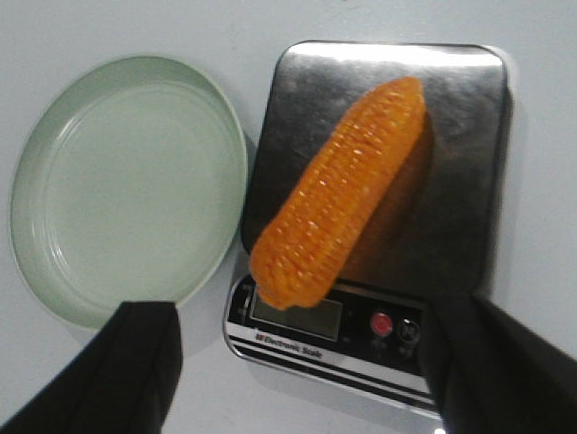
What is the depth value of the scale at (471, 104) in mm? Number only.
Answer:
262
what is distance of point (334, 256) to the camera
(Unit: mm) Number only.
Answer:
238
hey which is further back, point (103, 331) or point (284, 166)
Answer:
point (284, 166)
